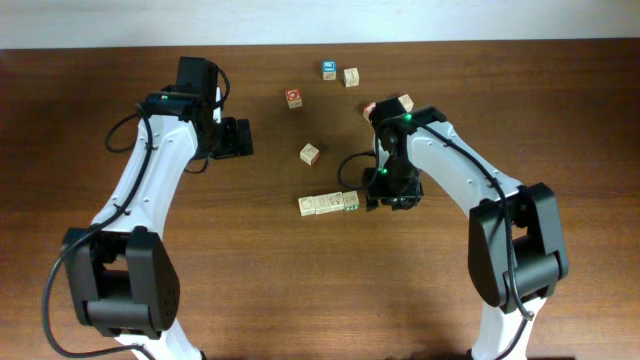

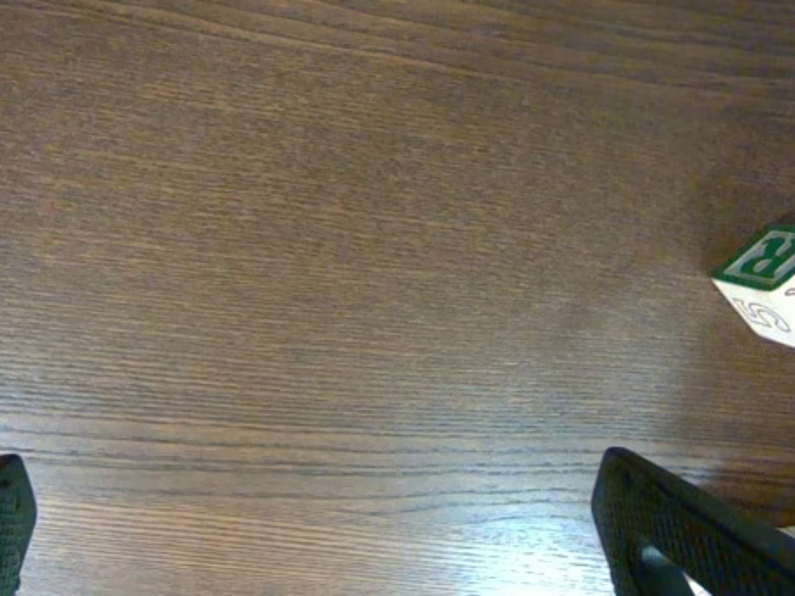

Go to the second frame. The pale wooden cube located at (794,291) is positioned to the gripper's right.
